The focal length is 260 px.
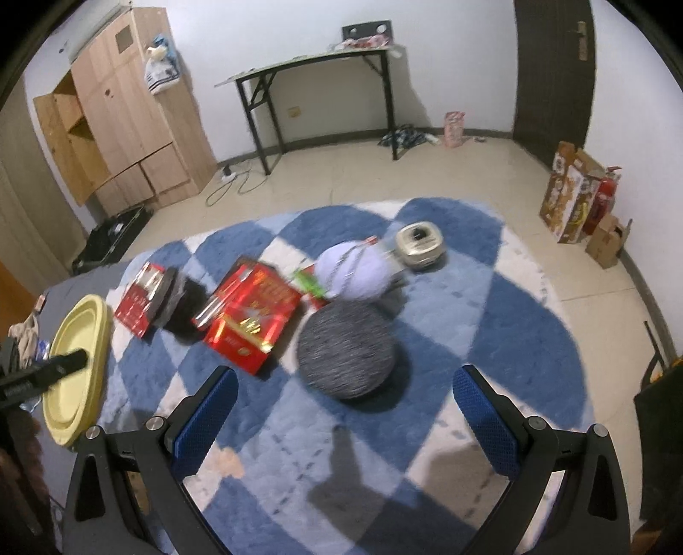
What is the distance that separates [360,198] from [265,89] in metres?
1.120

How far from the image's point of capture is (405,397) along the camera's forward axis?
0.728ft

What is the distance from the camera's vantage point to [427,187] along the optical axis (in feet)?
4.241

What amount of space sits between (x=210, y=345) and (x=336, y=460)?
0.164 metres

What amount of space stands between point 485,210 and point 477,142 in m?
1.832

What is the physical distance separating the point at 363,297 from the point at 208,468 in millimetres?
236

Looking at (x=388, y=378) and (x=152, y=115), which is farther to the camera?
(x=152, y=115)

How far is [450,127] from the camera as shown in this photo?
1443 millimetres

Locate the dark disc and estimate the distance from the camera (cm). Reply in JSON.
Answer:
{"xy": [346, 352], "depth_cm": 19.9}

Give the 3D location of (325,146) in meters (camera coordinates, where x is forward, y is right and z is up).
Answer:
(1.785, -0.101, 1.154)

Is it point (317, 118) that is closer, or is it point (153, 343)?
point (153, 343)

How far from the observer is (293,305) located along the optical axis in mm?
285

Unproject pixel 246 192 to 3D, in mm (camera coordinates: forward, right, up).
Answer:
(1547, -597, 684)

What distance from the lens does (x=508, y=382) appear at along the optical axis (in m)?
0.203

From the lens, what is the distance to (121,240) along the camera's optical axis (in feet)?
4.687

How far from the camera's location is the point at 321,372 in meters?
0.197

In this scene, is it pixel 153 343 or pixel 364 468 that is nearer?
pixel 364 468

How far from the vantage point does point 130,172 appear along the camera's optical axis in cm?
143.6
